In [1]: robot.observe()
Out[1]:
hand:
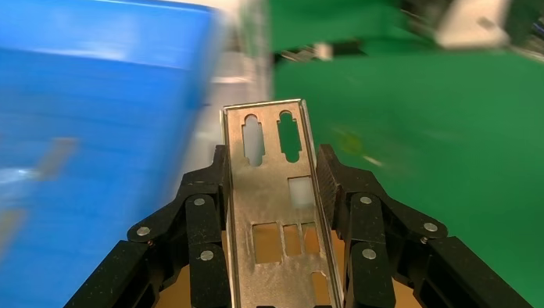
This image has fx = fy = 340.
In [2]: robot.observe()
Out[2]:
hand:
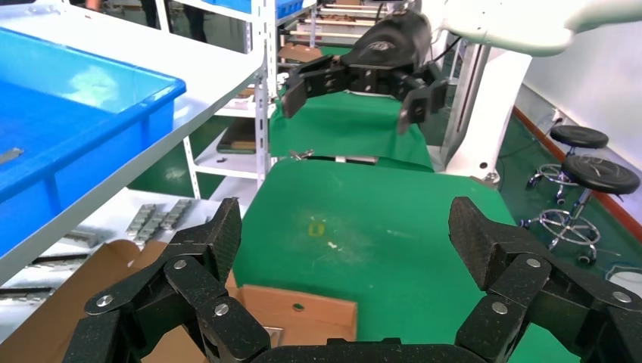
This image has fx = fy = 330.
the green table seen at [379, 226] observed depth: 70.6 centimeters.
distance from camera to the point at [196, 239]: 12.3 centimeters.
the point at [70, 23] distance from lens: 72.3 centimeters.
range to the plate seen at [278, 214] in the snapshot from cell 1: 15.2 centimeters.
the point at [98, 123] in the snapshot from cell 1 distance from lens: 30.2 centimeters.
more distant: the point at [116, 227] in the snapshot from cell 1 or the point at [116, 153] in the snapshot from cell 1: The point at [116, 153] in the snapshot from cell 1.
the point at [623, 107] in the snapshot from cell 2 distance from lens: 219.6 centimeters.
